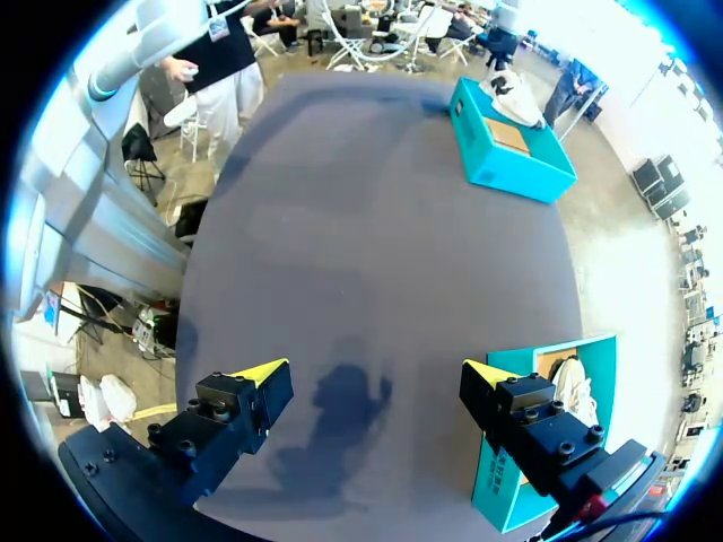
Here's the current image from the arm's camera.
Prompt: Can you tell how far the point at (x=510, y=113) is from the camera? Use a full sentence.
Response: In camera coordinates, the point at (x=510, y=113) has a depth of 39.5 cm.

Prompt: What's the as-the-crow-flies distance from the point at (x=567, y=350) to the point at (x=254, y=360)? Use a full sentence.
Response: The point at (x=567, y=350) and the point at (x=254, y=360) are 69.4 cm apart.

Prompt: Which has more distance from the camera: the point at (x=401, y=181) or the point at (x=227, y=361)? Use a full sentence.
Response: Looking at the point at (x=227, y=361) and the point at (x=401, y=181), the one further back is the point at (x=401, y=181).

